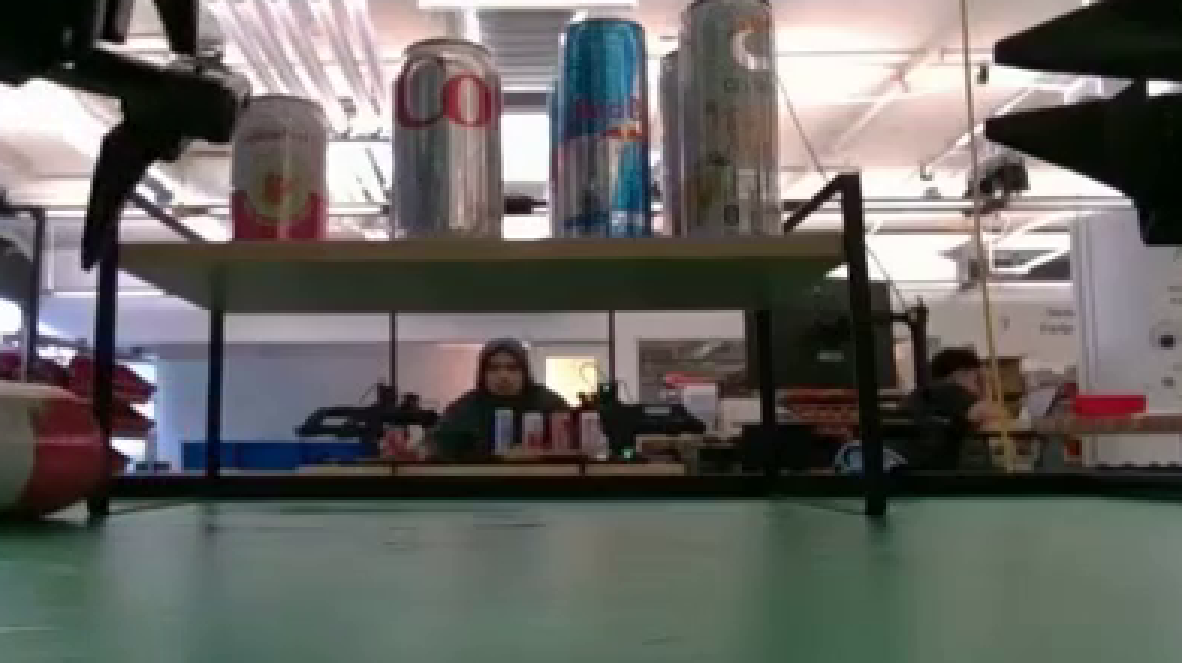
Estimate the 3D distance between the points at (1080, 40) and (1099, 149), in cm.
6.7
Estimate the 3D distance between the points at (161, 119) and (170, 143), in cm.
1.0
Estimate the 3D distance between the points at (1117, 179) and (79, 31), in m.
0.453
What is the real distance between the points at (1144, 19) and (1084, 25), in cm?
2.1
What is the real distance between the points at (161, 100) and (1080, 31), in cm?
37.4
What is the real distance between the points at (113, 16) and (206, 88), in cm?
6.6
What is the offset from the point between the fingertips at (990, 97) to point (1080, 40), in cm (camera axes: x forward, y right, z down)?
-4.3, 1.5, -1.3
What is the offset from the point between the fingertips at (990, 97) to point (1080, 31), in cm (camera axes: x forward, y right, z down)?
-4.1, 1.6, -1.7
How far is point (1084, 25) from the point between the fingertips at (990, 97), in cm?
4.8
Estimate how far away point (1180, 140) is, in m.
0.443
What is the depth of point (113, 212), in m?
0.405
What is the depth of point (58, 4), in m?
0.368
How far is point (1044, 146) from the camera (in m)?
0.456
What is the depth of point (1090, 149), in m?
0.451
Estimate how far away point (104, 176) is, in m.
0.392
